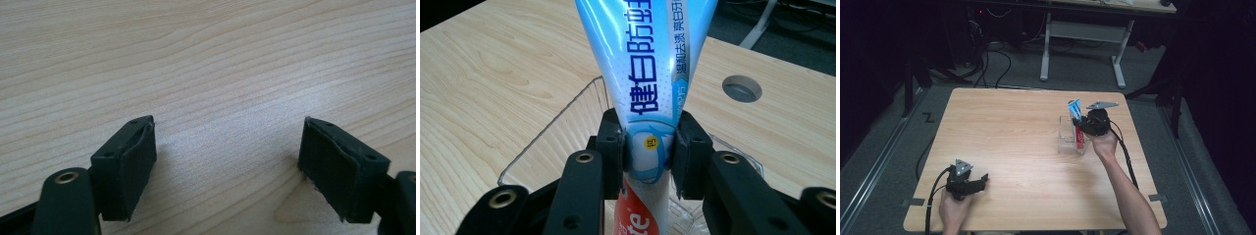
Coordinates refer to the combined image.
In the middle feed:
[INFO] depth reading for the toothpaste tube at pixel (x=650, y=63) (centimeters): 8
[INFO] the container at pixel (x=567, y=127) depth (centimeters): 25
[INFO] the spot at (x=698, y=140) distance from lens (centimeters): 8
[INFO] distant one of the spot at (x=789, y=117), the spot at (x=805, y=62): spot at (x=805, y=62)
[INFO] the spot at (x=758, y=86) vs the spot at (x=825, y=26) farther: spot at (x=825, y=26)
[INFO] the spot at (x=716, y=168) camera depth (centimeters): 7
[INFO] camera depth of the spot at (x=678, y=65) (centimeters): 9
